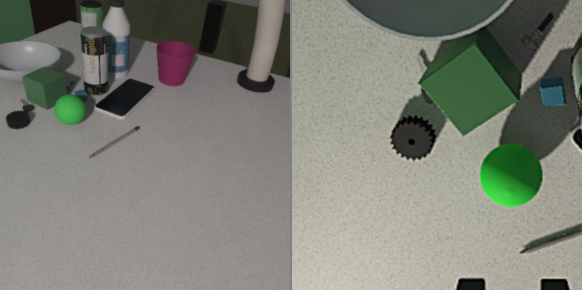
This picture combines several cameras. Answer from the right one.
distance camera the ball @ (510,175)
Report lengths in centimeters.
41.2 cm
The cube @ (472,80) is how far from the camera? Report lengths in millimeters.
374 mm
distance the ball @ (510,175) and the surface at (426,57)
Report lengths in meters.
0.127 m
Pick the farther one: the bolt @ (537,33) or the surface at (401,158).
the surface at (401,158)
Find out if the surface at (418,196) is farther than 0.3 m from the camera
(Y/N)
Y
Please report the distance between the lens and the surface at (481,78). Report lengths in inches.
14.6 in
